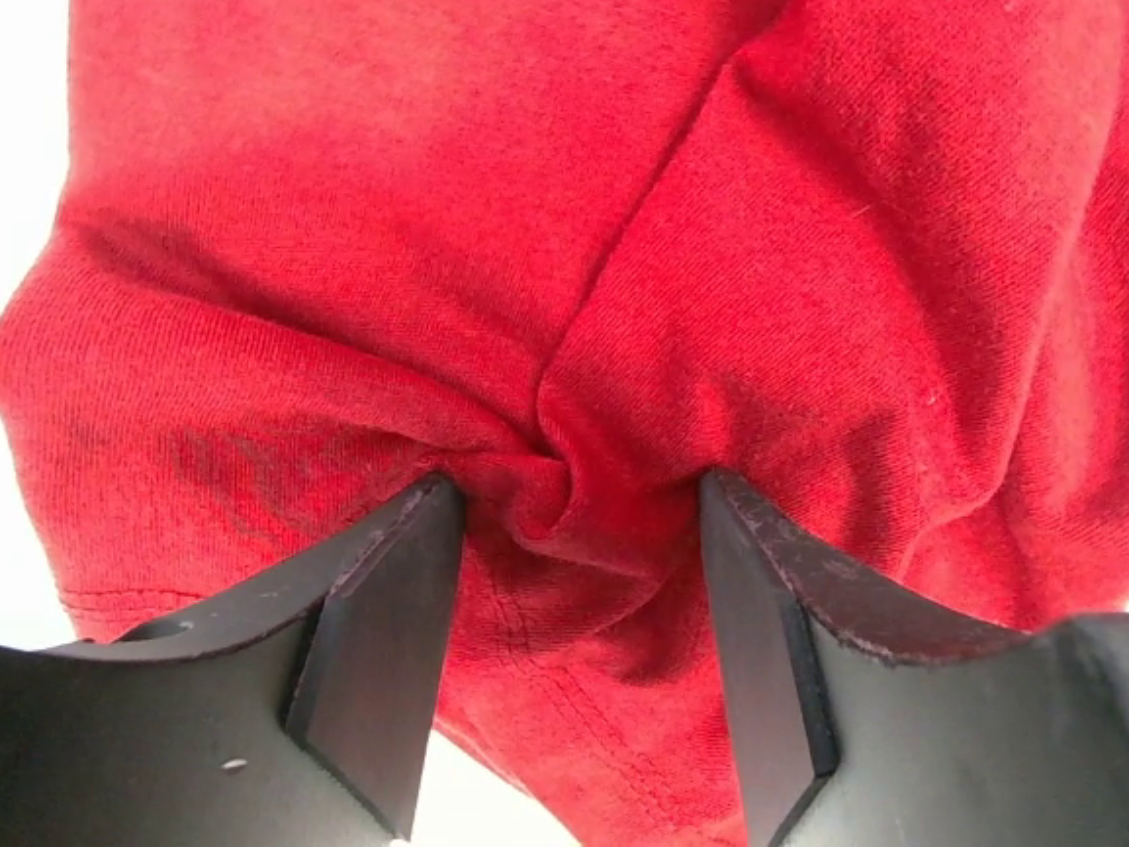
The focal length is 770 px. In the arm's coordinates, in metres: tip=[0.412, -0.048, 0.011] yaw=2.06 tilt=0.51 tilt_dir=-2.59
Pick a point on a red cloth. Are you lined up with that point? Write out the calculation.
Red cloth: pixel (570, 210)
Spot straight below the gripper: (582, 471)
Gap right in the picture: about 0.000 m
Gap up in the picture: about 0.052 m
Picture right, in the arm's axes = (cos(yaw), sin(yaw)) = (cos(2.06), sin(2.06)) = (-0.470, 0.883)
Picture up, in the arm's axes = (-sin(yaw), cos(yaw)) = (-0.883, -0.470)
Move = gap right * picture right + gap up * picture up = 0.000 * (-0.470, 0.883) + 0.052 * (-0.883, -0.470) = (-0.046, -0.024) m
Target = tip + move = (0.412, -0.048) + (-0.046, -0.024) = (0.366, -0.072) m
Length of the move = sqrt((-0.046)^2 + (-0.024)^2) = 0.052 m
Lined up (within 0.02 m)? 0.052 >= 0.02, so no
